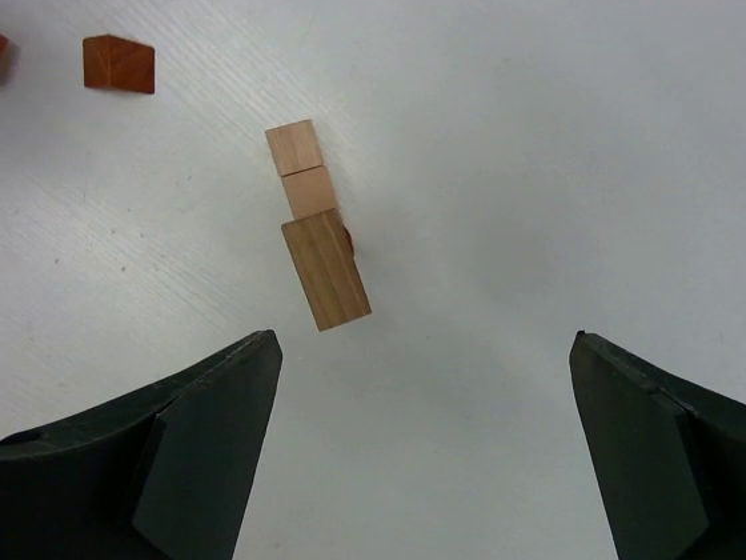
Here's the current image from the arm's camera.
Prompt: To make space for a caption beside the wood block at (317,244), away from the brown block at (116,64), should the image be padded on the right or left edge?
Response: right

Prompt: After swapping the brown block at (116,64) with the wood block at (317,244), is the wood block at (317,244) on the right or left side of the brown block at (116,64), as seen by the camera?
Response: left

